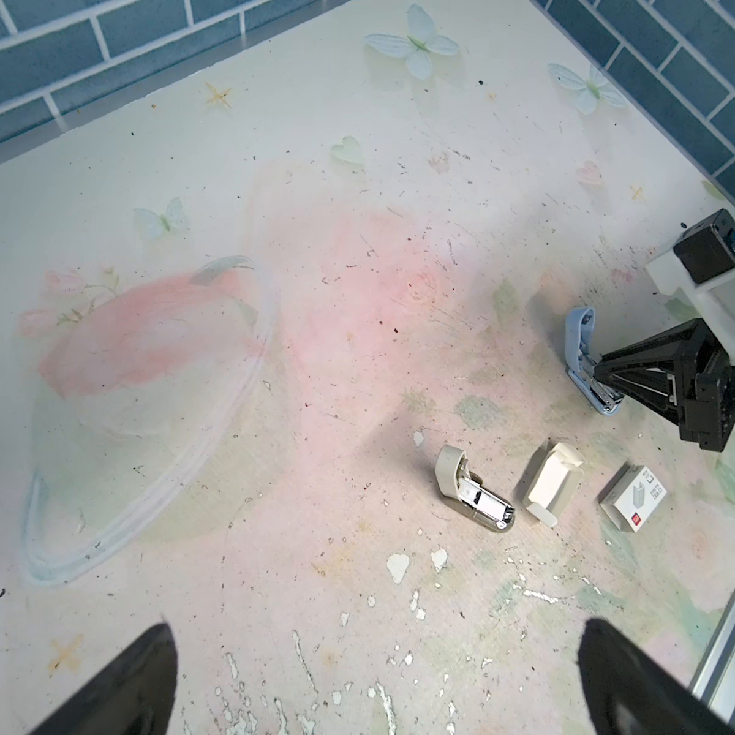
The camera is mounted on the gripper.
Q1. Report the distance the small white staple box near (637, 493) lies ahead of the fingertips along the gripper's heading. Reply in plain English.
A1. For the fingertips to be even with the small white staple box, the arm must advance 23.6 cm.

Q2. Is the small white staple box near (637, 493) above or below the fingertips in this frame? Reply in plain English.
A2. In the frame, the small white staple box near (637, 493) is above the fingertips.

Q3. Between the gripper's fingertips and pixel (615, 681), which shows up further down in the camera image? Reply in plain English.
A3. In the camera image, pixel (615, 681) appears further down.

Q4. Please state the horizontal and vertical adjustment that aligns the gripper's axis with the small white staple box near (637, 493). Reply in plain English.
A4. The in-plane displacement from the gripper axis to the small white staple box near (637, 493) amounts to 24.3 cm to the right and 15.1 cm down.

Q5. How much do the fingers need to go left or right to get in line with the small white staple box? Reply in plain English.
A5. The left/right gap between the gripper fingers and the small white staple box measures 24.3 cm to the right.

